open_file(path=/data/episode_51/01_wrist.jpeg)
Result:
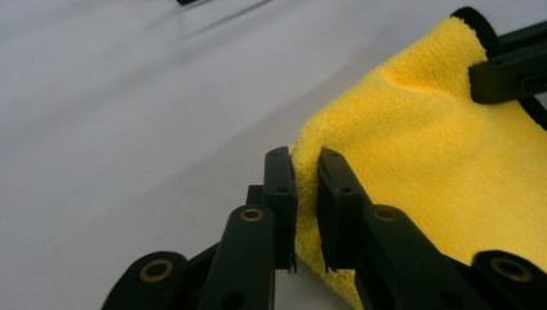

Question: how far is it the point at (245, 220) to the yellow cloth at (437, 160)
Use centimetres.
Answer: 9.4 cm

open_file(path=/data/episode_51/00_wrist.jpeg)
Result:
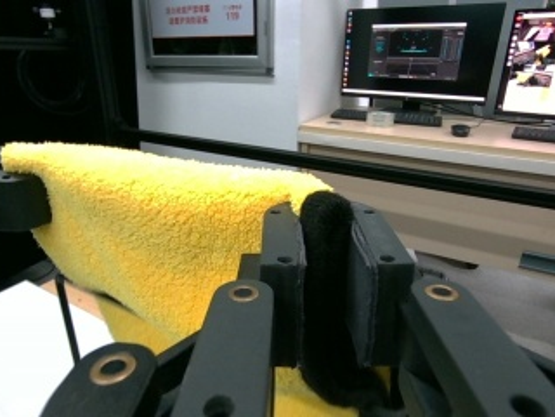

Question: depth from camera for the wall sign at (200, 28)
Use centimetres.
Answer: 146.0 cm

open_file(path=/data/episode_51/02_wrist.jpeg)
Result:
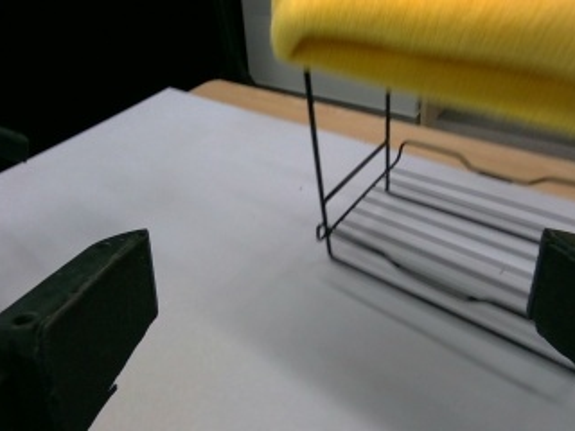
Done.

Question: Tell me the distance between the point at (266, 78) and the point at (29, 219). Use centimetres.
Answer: 165.2 cm

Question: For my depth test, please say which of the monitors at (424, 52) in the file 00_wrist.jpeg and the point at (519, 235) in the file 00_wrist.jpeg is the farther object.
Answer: the monitors at (424, 52) in the file 00_wrist.jpeg

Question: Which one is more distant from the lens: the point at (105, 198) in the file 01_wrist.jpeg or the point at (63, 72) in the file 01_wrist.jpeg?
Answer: the point at (63, 72) in the file 01_wrist.jpeg

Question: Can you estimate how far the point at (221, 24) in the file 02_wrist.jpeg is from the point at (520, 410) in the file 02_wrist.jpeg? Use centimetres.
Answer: 161.6 cm

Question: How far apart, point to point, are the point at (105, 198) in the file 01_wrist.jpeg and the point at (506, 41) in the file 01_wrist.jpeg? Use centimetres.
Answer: 19.4 cm

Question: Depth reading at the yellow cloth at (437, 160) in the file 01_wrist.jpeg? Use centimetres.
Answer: 11.9 cm

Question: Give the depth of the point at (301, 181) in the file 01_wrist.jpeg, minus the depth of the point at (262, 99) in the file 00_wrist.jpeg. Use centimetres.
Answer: -135.0 cm

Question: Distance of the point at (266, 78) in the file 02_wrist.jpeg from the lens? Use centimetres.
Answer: 194.8 cm

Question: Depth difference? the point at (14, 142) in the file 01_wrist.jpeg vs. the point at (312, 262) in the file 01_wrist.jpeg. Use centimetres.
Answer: 2.8 cm

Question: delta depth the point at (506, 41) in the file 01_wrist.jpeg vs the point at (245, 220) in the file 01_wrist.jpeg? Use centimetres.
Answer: 6.1 cm

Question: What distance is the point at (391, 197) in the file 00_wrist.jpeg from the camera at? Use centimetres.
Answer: 135.8 cm

